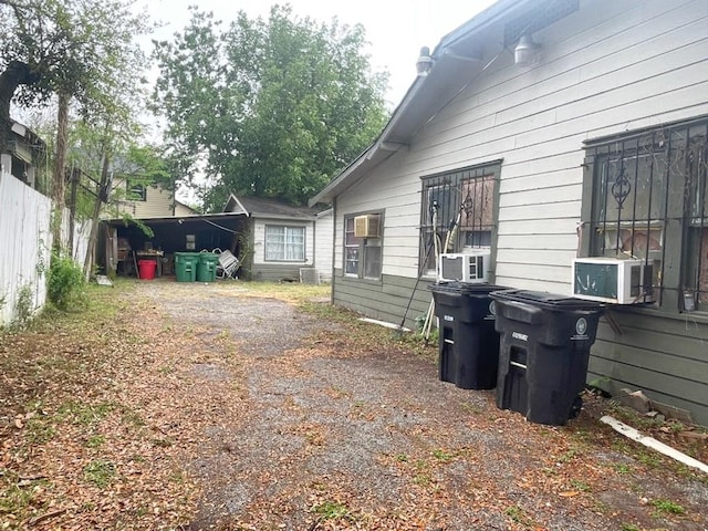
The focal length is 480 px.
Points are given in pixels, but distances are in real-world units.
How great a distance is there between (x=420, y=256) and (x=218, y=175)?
61.6 feet

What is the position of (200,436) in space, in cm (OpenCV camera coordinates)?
(-107, 119, 333)

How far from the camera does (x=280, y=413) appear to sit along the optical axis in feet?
12.5

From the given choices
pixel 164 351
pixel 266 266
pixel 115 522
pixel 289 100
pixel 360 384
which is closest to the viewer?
pixel 115 522

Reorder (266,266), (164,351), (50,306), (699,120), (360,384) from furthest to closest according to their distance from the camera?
(266,266), (50,306), (164,351), (360,384), (699,120)

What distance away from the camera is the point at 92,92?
508 cm

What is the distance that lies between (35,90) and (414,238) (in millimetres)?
5162

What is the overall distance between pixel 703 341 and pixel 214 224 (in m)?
17.3

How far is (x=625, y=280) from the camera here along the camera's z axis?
12.4ft

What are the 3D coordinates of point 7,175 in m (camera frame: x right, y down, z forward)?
(-3.89, -1.01, 5.38)

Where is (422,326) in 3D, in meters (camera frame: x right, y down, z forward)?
(1.01, 0.91, 7.09)

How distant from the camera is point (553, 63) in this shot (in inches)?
199

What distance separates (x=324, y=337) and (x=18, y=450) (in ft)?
14.6

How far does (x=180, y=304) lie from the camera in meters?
10.3

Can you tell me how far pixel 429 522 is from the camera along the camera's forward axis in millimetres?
2338

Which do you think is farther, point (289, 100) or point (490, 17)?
point (289, 100)

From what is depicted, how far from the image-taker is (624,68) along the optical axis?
14.0 ft

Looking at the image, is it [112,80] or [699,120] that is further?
[112,80]

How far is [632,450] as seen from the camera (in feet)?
10.7

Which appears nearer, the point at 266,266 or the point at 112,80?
the point at 112,80

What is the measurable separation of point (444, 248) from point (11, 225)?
538 cm

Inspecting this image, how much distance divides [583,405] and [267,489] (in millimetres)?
2875

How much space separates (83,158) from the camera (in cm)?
1330
